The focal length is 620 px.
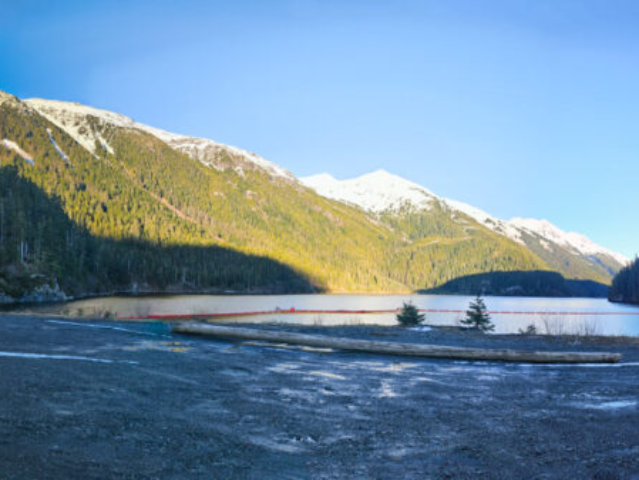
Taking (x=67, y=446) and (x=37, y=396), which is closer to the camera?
(x=67, y=446)

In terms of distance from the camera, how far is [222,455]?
7539 mm

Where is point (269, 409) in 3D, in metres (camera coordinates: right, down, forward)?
(-0.83, 2.89, 10.62)

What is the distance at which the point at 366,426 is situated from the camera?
31.4 ft

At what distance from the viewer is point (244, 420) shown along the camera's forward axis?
9.61 metres

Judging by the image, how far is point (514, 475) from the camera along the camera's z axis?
271 inches

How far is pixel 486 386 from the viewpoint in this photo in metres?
13.8

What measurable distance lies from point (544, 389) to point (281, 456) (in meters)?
7.91

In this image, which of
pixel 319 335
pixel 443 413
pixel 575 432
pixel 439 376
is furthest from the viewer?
pixel 319 335

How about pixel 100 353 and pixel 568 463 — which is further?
pixel 100 353

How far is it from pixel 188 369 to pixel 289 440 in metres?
6.96

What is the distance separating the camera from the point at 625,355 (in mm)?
19970

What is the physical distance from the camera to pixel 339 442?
28.1 feet

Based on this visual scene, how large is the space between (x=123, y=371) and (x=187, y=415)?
15.7ft

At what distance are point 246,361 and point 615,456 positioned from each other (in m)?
11.1

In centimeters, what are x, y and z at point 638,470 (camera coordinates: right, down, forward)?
(361, 261, 685)

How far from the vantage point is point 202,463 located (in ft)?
23.3

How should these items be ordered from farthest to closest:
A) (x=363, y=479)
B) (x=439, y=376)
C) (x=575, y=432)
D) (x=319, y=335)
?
(x=319, y=335), (x=439, y=376), (x=575, y=432), (x=363, y=479)

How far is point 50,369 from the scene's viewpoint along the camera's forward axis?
43.9 ft

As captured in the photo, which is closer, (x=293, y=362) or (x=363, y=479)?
(x=363, y=479)

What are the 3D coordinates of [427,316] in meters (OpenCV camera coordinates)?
(12.37, 8.71, 69.73)

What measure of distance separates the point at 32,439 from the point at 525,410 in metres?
7.90

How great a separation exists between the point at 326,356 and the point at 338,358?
40 cm
